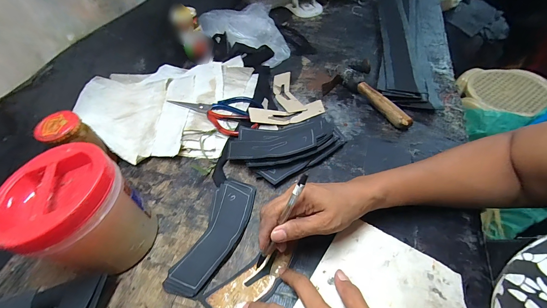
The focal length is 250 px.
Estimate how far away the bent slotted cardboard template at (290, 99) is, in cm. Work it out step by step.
Edges: (278, 74), (295, 112)
True span ≈ 8.8 cm
Span in pixels = √((295 − 278)² + (112 − 74)²) = 42 px
Distance = focal length × true span / span in pixels = 250 × 8.8 / 42 = 52.4 cm
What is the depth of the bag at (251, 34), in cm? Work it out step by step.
Edges: (203, 12), (288, 58)
True span ≈ 24.6 cm
Span in pixels = √((288 − 203)² + (58 − 12)²) = 97 px
Distance = focal length × true span / span in pixels = 250 × 24.6 / 97 = 63.4 cm
